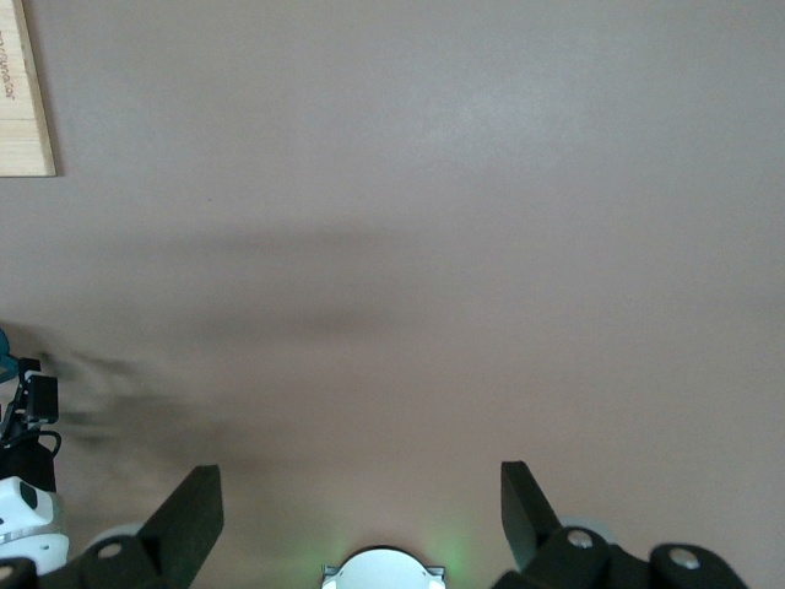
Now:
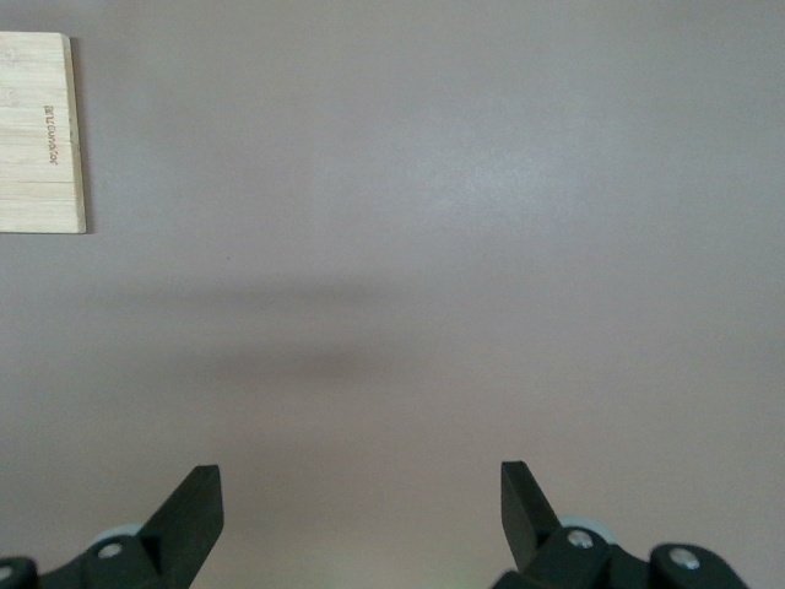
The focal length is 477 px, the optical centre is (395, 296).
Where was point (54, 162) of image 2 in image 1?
[11, 96]
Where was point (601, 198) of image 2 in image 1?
[610, 124]
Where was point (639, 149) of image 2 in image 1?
[654, 67]
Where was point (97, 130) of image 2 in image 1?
[55, 59]
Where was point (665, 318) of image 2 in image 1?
[674, 254]
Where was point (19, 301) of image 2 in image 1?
out of view
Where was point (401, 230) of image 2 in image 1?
[393, 164]
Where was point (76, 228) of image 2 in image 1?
[44, 171]
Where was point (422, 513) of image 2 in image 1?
[421, 456]
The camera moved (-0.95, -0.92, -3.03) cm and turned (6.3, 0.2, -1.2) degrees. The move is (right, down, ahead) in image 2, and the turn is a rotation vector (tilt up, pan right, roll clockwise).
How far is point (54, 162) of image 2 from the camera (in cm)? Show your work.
Same point in image 1: (11, 96)
Lens distortion: small
Without the rotation = (11, 96) rotated by (-6.3, -0.2, 1.2) degrees = (27, 147)
Disparity in x = 27 - 54 = -27 px
Pixels from centre = 27 - 395 = -368 px
Depth = (focal length × move right - pixels from centre × move ahead) / disparity = (477 × (-0.95) - (-368) × (-3.03)) / (-27) = (-453.15 - 1115.04) / (-27) = -1568.19 / (-27) = 58.1 cm
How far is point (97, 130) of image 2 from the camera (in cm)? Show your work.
Same point in image 1: (55, 59)
Lens distortion: small
Without the rotation = (55, 59) rotated by (-6.3, -0.2, 1.2) degrees = (73, 114)
Disparity in x = 73 - 97 = -24 px
Pixels from centre = 73 - 395 = -322 px
Depth = (focal length × move right - pixels from centre × move ahead) / disparity = (477 × (-0.95) - (-322) × (-3.03)) / (-24) = (-453.15 - 975.66) / (-24) = -1428.81 / (-24) = 59.5 cm
